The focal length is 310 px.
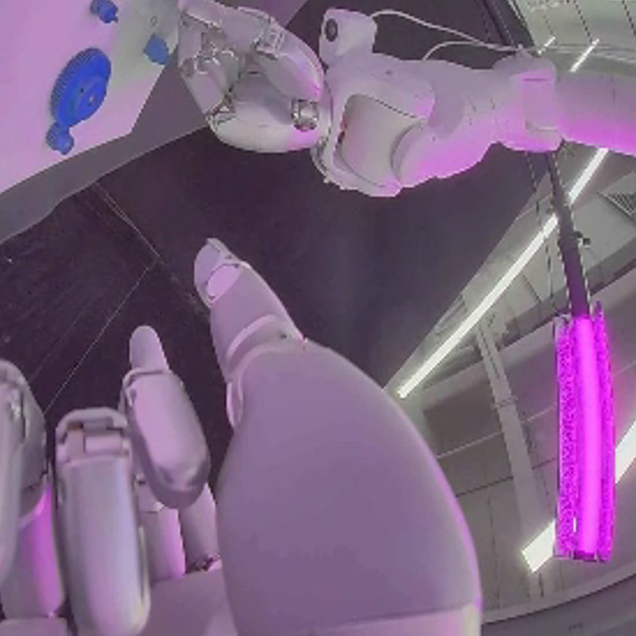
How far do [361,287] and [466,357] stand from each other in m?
2.07

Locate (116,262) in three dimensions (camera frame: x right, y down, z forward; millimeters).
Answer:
(-558, -146, 761)

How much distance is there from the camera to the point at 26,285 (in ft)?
1.70

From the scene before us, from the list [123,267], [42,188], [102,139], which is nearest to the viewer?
[42,188]

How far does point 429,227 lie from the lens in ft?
4.10

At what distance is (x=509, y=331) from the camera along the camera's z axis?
2968 millimetres

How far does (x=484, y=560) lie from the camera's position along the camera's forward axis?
2.17 metres

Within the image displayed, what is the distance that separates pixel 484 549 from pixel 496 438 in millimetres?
788

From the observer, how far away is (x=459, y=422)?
2.77 meters

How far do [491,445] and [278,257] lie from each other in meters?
2.54

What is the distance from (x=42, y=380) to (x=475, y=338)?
3167 mm

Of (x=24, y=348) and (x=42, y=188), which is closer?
(x=42, y=188)

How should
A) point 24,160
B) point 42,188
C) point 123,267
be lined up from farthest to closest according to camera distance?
point 123,267 → point 42,188 → point 24,160

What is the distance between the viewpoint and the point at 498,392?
2.40 m

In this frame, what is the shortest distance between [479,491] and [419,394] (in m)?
0.93

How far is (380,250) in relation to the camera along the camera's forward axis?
1229 millimetres

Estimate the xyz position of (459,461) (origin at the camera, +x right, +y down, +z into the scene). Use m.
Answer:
(1.350, 0.994, 2.673)

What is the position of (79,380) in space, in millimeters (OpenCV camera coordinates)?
(-588, 109, 616)

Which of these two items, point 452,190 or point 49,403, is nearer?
point 49,403

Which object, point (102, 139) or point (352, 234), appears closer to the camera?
point (102, 139)

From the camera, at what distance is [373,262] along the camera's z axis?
1236 millimetres

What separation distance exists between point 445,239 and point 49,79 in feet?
4.44

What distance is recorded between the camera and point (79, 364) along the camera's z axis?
624 millimetres
